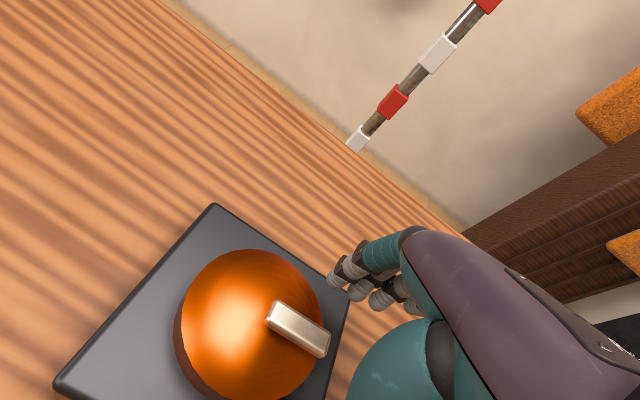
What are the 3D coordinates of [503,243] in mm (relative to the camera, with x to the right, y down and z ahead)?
(833, 198, 1429)

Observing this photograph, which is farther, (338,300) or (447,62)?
(447,62)

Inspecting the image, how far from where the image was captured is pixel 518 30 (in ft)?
4.796

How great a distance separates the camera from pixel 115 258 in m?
0.211

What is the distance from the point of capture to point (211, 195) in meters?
0.280

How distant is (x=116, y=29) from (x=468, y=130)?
1.835 m

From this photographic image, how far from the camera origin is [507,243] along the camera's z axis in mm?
1420

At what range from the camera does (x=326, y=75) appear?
1855mm

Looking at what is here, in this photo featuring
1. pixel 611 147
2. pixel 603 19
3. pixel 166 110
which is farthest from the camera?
pixel 603 19

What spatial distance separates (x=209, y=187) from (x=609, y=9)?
1.863 m

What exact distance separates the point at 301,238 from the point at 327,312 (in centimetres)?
8.6

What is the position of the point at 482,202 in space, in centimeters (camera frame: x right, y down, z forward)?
(106.6, 1.6, 206.5)

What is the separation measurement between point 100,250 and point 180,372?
10.0 centimetres

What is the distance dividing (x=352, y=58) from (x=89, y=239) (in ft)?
5.833

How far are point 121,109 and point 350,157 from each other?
0.271 meters

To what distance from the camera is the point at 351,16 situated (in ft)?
5.343

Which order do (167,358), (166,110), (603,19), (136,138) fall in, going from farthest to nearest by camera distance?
(603,19)
(166,110)
(136,138)
(167,358)

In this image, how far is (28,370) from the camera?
16.1cm

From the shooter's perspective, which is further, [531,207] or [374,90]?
[374,90]

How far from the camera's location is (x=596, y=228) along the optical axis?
4.107 ft

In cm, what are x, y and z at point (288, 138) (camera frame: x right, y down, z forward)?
(-3.9, -7.5, 38.6)

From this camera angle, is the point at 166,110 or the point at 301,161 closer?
the point at 166,110

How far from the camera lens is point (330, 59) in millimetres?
1792
